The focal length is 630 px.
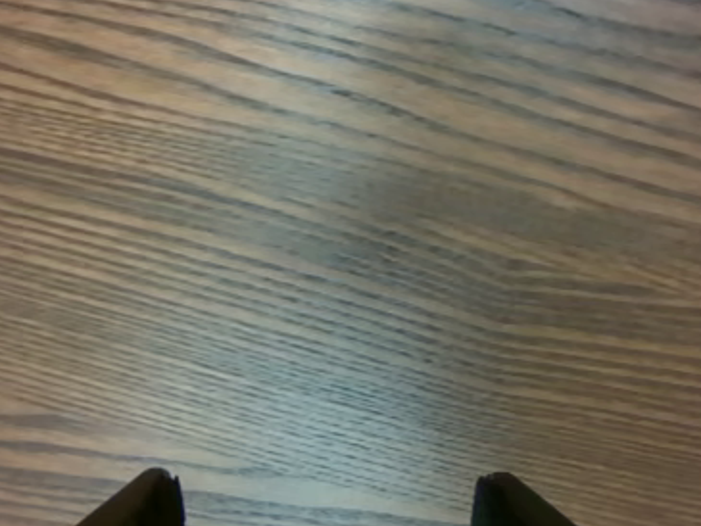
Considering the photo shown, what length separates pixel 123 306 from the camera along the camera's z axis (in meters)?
0.196

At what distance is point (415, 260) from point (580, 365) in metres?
0.059

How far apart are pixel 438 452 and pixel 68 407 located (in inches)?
5.01

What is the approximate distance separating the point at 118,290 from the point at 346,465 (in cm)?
9.4

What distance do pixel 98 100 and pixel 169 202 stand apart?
0.115 feet

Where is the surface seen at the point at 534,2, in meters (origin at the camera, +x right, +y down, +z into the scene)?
(0.046, -0.065, 0.158)

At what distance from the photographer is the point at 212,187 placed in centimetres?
18.1

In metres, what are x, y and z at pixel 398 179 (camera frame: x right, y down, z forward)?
(0.013, -0.023, 0.175)

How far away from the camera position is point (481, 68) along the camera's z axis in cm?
16.4

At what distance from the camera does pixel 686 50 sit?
15.9cm

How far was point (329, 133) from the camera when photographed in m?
0.173

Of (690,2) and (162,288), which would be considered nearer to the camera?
(690,2)

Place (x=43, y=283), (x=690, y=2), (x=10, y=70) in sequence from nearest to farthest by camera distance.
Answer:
(x=690, y=2) < (x=10, y=70) < (x=43, y=283)

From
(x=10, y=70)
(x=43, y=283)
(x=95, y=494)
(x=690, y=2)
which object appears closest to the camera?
(x=690, y=2)

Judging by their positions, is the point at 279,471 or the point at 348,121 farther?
the point at 279,471

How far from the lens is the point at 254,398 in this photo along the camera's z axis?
20.2 centimetres

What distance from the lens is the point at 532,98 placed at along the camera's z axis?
0.543ft

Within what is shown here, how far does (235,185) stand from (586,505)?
0.150 meters

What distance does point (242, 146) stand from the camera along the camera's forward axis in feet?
0.581

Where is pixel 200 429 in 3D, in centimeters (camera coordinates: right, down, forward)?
(-5.1, 5.6, 20.8)

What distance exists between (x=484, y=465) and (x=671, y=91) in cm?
12.2

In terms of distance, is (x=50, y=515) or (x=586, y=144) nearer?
(x=586, y=144)

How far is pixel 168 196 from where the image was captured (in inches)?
7.23
